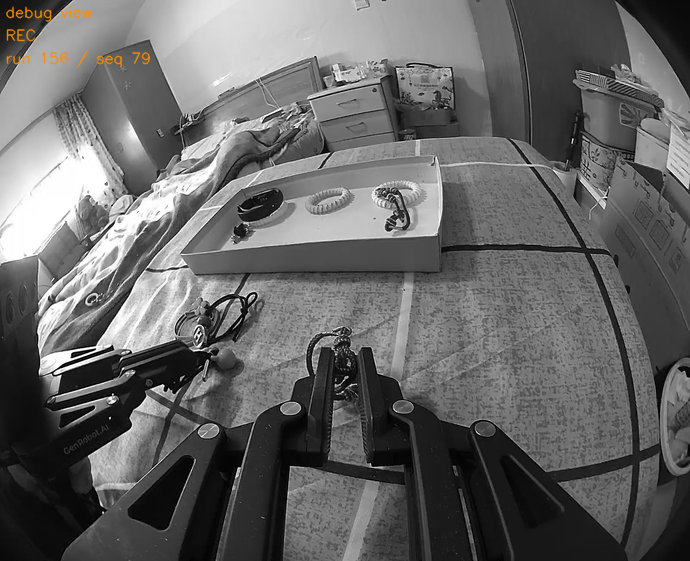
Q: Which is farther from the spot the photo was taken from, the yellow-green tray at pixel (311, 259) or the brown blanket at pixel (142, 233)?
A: brown blanket
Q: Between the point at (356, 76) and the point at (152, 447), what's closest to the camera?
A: point at (152, 447)
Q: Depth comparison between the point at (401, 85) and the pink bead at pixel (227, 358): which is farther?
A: point at (401, 85)
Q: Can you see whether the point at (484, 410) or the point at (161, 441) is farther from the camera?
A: point at (161, 441)
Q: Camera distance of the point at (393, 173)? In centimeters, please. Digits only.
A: 27.8
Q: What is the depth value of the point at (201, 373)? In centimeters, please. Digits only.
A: 17.8
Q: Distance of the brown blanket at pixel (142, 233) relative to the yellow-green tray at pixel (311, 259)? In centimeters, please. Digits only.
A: 77.4
